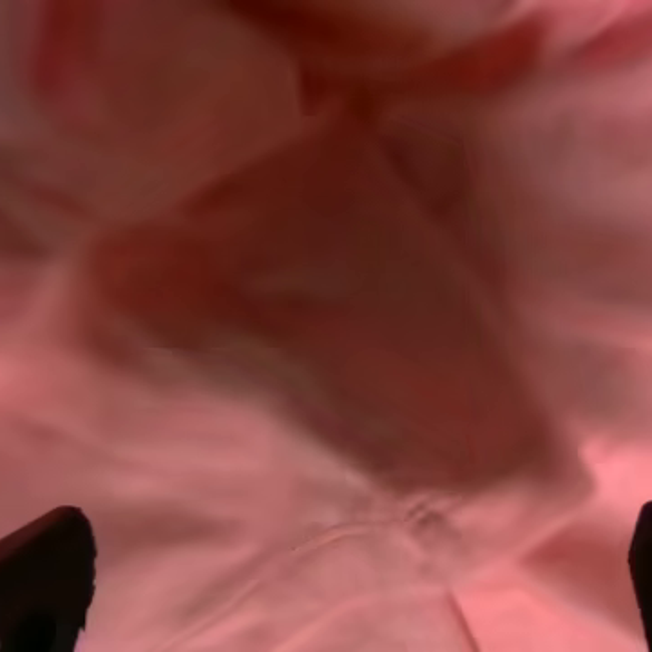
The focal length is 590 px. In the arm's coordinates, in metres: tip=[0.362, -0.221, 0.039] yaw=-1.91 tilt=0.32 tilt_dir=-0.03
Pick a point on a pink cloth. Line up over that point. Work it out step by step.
Pink cloth: pixel (352, 287)
Spot straight below the gripper: (366, 443)
Error right in the image ≈ -0.003 m
Error up in the image ≈ 0.037 m
Image right, in the arm's axes = (cos(yaw), sin(yaw)) = (cos(-1.91), sin(-1.91)) = (-0.333, -0.943)
Image up, in the arm's axes = (-sin(yaw), cos(yaw)) = (0.943, -0.333)
Move = error right * image right + error up * image up = -0.003 * (-0.333, -0.943) + 0.037 * (0.943, -0.333) = (0.036, -0.009) m
Goal = tip + move = (0.362, -0.221) + (0.036, -0.009) = (0.398, -0.230) m
Length of the move = sqrt(0.036^2 + (-0.009)^2) = 0.037 m
Lined up already (within 0.02 m)? 0.037 >= 0.02, so no
